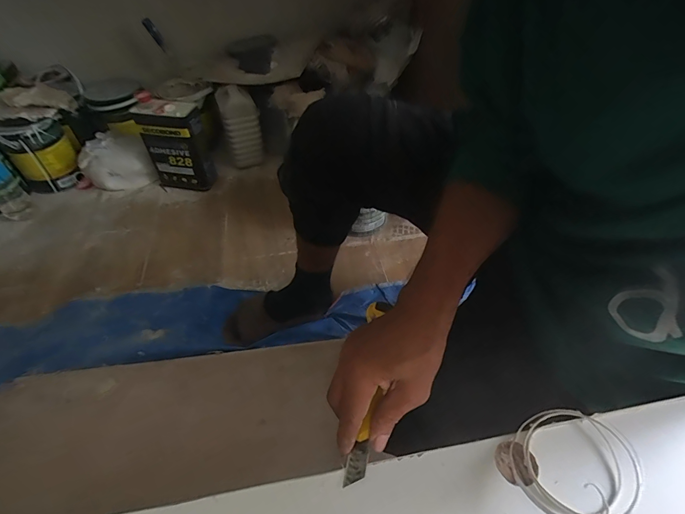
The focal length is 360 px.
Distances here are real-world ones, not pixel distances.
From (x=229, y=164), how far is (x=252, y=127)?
136mm

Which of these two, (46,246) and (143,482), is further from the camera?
(46,246)

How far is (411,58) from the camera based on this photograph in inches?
45.47

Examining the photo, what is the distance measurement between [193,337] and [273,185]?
555mm

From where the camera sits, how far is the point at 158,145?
0.99 metres

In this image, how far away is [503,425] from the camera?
1.254ft

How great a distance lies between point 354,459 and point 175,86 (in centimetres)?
125.7

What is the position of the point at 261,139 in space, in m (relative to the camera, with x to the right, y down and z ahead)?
(-0.261, -0.379, 1.158)

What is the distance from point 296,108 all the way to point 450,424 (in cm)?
90.6

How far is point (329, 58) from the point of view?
1070 mm

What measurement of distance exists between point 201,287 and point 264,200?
1.250ft

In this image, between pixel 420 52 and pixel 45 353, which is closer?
pixel 45 353

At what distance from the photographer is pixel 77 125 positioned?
42.14 inches

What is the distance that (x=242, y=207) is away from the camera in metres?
1.07

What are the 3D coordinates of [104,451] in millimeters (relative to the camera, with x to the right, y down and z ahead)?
(-374, 305, 558)

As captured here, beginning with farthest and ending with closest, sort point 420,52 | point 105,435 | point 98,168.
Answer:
point 420,52
point 98,168
point 105,435

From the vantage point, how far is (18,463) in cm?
54.2

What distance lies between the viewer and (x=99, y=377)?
0.68m

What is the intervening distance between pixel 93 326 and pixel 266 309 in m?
0.36

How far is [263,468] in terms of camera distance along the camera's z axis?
555 mm

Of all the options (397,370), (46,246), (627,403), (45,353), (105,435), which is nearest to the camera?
(397,370)

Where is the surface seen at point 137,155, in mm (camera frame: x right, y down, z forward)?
(-596, -295, 1043)

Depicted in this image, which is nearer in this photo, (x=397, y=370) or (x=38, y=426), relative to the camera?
(x=397, y=370)
